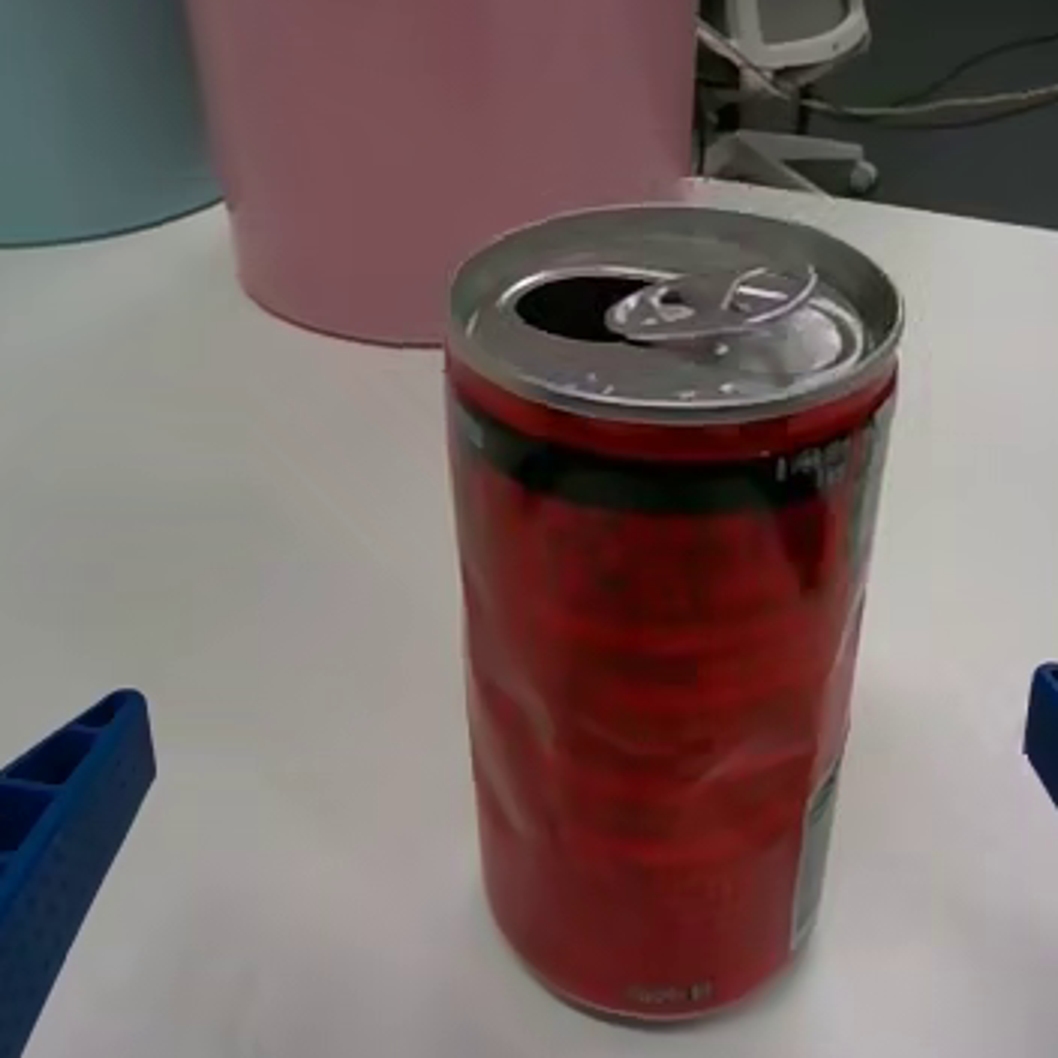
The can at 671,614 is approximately 0.048 m in width.
